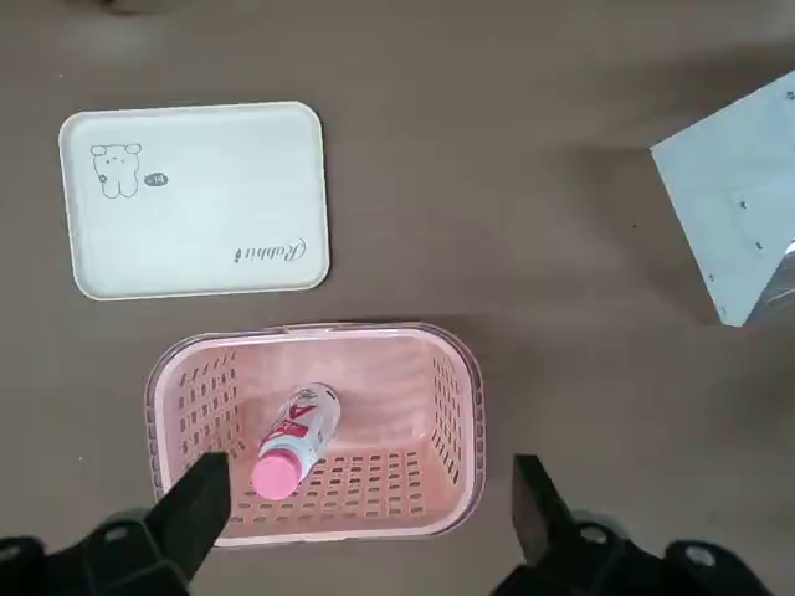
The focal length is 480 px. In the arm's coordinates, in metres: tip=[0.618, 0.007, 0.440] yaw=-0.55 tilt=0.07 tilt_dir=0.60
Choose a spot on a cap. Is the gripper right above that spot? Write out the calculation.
Cap: pixel (277, 471)
Where the gripper would land: (388, 324)
Error right in the picture ≈ -0.090 m
Error up in the picture ≈ -0.101 m
Picture right, in the arm's axes = (cos(yaw), sin(yaw)) = (cos(-0.55), sin(-0.55)) = (0.853, -0.523)
Picture up, in the arm's axes = (-sin(yaw), cos(yaw)) = (0.523, 0.853)
Move = error right · picture right + error up · picture up = -0.090 · (0.853, -0.523) + (-0.101) · (0.523, 0.853) = (-0.130, -0.039) m
Target = tip + move = (0.618, 0.007) + (-0.130, -0.039) = (0.488, -0.032) m
Distance to move = √((-0.130)² + (-0.039)²) = 0.136 m
Lined up (within 0.02 m)? 0.136 ≥ 0.02, so no
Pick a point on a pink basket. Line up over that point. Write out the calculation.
Pink basket: pixel (401, 472)
Where the gripper would land: (388, 324)
Error right in the picture ≈ 0.014 m
Error up in the picture ≈ -0.161 m
Picture right, in the arm's axes = (cos(yaw), sin(yaw)) = (cos(-0.55), sin(-0.55)) = (0.853, -0.523)
Picture up, in the arm's axes = (-sin(yaw), cos(yaw)) = (0.523, 0.853)
Move = error right · picture right + error up · picture up = 0.014 · (0.853, -0.523) + (-0.161) · (0.523, 0.853) = (-0.072, -0.145) m
Target = tip + move = (0.618, 0.007) + (-0.072, -0.145) = (0.546, -0.138) m
Distance to move = √((-0.072)² + (-0.145)²) = 0.162 m
Lined up before moving (within 0.02 m)? 0.162 ≥ 0.02, so no
